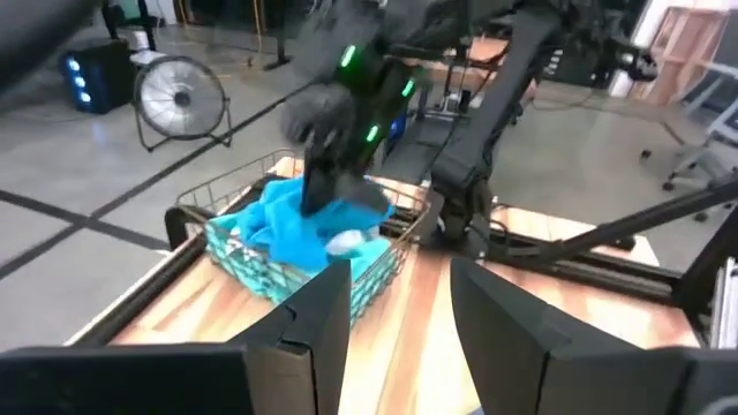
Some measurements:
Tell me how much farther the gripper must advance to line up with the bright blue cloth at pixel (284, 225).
33.6 centimetres
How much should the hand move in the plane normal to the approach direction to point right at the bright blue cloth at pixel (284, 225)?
12.0 centimetres left, then 12.1 centimetres down
